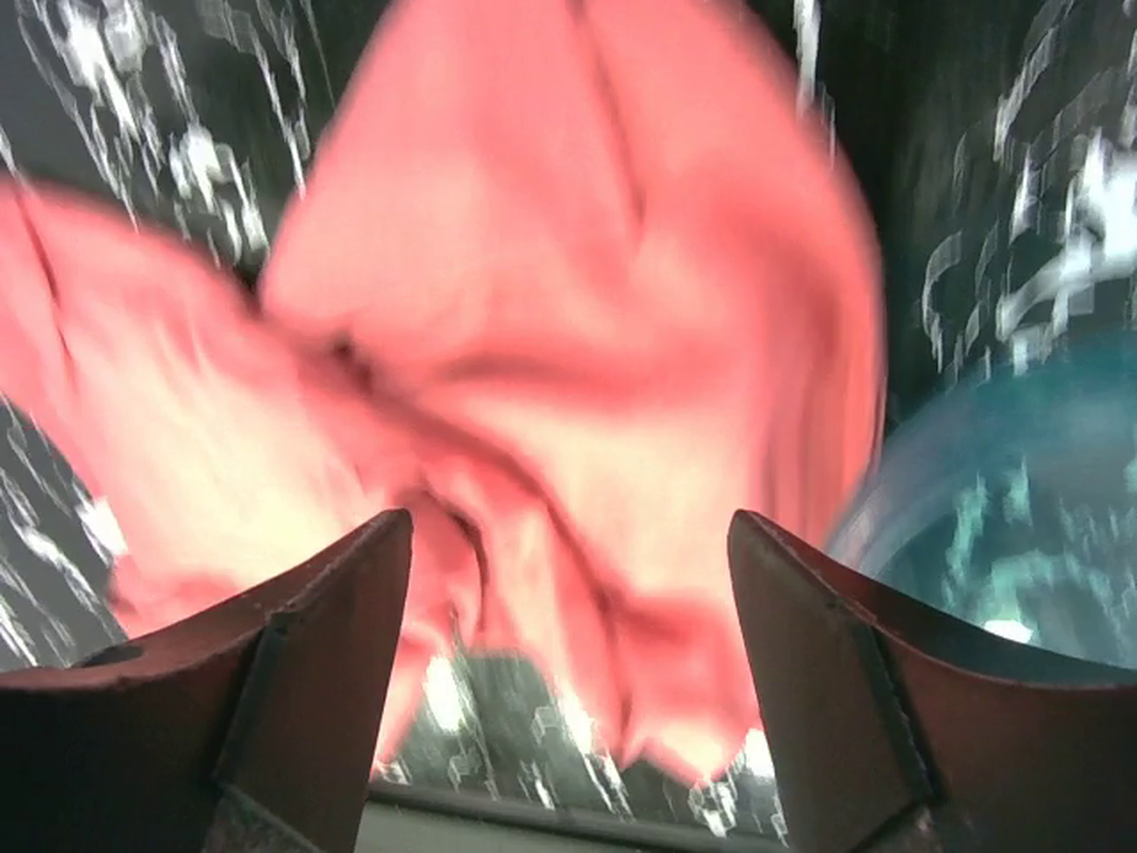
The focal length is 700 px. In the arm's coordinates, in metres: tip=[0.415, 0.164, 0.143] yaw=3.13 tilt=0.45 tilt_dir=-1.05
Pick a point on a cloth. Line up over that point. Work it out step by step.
Cloth: pixel (562, 318)
Going straight down, the gripper lands at: (649, 341)
Offset right in the image ≈ -0.032 m
Offset up in the image ≈ 0.006 m
Image right, in the arm's axes = (cos(yaw), sin(yaw)) = (cos(3.13), sin(3.13)) = (-1.000, 0.012)
Image up, in the arm's axes = (-sin(yaw), cos(yaw)) = (-0.012, -1.000)
Move = offset right · image right + offset up · image up = -0.032 · (-1.000, 0.012) + 0.006 · (-0.012, -1.000) = (0.032, -0.006) m
Goal = tip + move = (0.415, 0.164) + (0.032, -0.006) = (0.447, 0.158) m
Length of the move = √(0.032² + (-0.006)²) = 0.033 m
Already lined up (within 0.02 m)? 0.033 ≥ 0.02, so no
